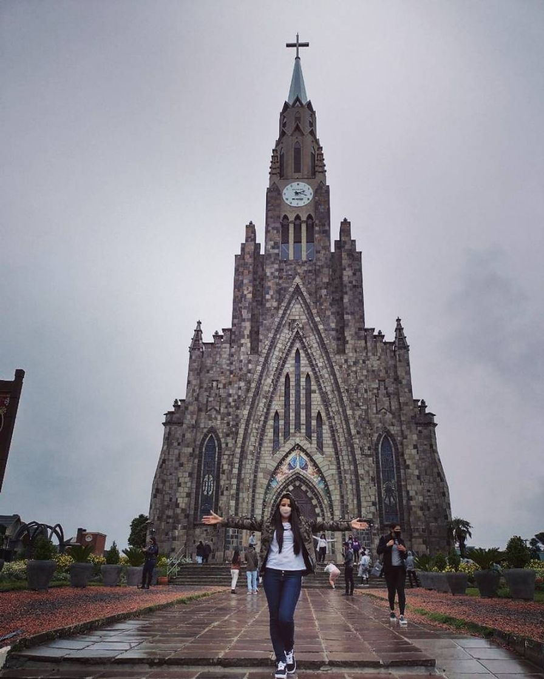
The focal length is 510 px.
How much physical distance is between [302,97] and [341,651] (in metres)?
47.3

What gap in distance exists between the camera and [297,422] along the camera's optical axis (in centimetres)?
3222

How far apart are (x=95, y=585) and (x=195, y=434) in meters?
13.9

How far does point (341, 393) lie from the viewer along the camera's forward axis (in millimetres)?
31875

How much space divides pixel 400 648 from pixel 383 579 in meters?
20.2

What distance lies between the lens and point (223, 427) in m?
32.4

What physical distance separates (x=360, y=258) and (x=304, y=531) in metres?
32.3

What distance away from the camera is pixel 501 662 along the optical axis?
5.47 meters

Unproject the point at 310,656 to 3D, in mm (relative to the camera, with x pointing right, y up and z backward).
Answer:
(411, -3382, -5449)

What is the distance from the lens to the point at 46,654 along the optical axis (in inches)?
211

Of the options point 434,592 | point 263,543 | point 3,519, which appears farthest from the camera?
point 3,519

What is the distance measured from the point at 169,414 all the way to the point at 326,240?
16579mm

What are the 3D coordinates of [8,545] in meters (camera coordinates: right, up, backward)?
(-14.38, -11.26, -27.92)

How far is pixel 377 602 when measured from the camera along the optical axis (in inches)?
543

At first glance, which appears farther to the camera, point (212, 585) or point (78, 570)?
point (212, 585)

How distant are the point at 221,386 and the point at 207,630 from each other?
2629cm

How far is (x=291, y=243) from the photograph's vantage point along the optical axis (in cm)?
3781

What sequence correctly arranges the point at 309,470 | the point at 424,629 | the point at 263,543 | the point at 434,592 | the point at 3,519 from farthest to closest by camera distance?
the point at 3,519, the point at 309,470, the point at 434,592, the point at 424,629, the point at 263,543

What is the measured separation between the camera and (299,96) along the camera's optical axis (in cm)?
4509

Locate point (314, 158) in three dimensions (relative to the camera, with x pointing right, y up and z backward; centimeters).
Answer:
(339, 1456, -4106)

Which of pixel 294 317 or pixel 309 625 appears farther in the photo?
pixel 294 317

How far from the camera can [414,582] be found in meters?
23.3

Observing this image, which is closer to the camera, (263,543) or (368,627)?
(263,543)
